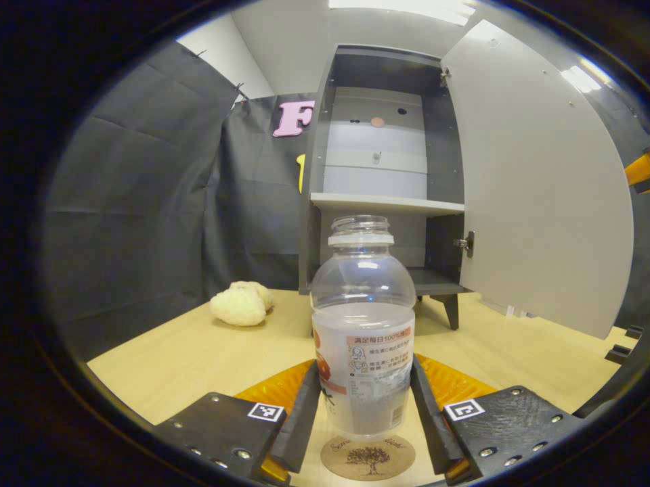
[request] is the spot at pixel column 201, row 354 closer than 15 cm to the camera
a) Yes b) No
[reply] b)
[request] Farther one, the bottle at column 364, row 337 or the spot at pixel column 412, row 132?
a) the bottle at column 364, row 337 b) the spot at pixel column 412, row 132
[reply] b)
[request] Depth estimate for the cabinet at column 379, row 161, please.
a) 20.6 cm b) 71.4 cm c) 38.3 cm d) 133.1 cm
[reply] b)
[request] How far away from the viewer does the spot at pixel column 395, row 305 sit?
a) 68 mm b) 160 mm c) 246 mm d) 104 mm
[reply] d)
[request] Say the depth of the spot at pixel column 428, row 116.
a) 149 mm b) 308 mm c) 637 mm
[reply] c)
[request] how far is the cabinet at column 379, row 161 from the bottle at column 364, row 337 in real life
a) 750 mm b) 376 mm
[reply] a)
